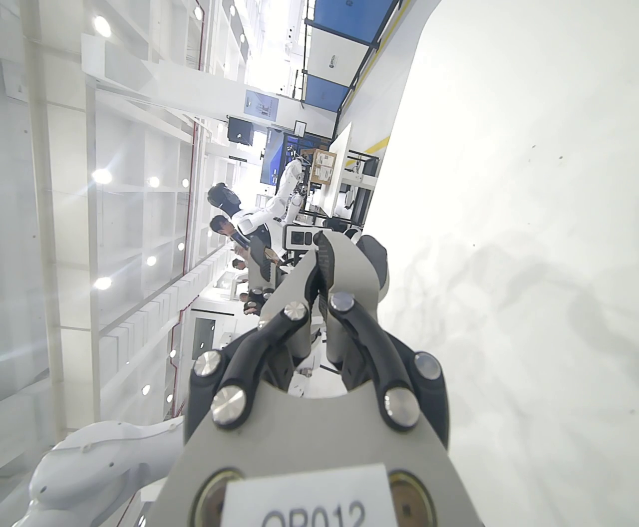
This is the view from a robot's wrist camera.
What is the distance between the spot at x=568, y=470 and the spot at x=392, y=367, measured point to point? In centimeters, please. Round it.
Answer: 17
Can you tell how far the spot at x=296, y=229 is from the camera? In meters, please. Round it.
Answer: 0.29
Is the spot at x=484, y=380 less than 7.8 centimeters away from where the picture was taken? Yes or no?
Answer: no
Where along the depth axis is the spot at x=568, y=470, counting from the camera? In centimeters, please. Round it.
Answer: 13
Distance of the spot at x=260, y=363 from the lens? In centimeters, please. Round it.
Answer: 7
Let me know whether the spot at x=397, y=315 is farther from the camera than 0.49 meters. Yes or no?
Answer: no
